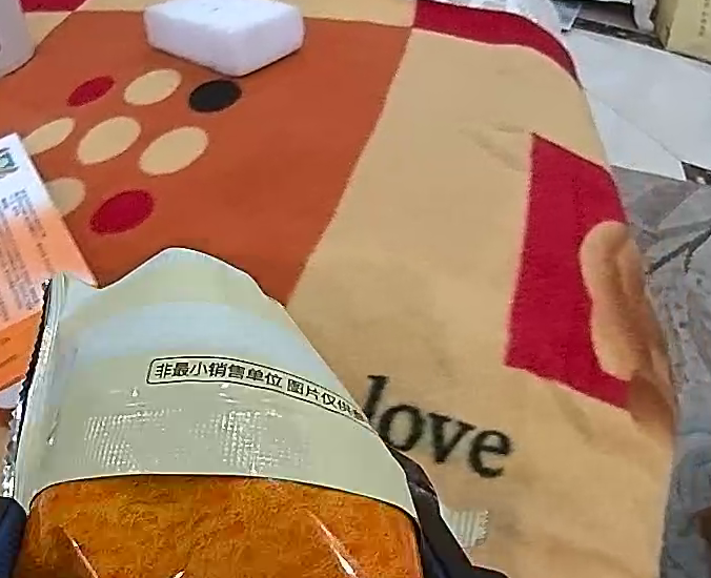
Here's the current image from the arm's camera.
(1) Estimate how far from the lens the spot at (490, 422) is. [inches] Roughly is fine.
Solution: 9
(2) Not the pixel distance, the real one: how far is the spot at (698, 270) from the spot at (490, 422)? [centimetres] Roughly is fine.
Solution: 92
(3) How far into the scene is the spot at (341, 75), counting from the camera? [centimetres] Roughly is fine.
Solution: 36
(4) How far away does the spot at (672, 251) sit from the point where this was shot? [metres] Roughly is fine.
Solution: 0.99
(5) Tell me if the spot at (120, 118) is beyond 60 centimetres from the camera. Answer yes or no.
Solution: no
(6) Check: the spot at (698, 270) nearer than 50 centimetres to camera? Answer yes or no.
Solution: no
